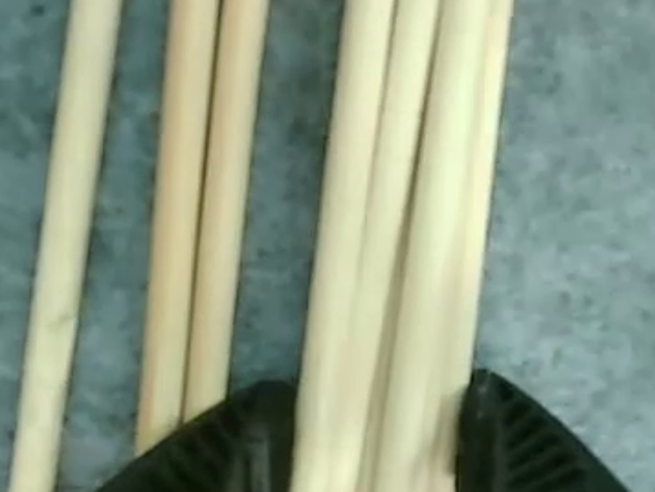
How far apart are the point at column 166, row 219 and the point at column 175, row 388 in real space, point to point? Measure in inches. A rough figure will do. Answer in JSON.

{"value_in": 1}

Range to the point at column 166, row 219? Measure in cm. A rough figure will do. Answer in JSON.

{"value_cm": 12}

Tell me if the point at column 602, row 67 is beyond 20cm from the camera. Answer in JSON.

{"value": false}

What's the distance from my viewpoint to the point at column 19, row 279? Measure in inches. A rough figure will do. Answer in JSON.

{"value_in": 5}

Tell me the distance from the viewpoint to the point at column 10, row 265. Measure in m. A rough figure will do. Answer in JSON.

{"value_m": 0.13}

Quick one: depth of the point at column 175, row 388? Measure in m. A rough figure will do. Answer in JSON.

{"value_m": 0.13}

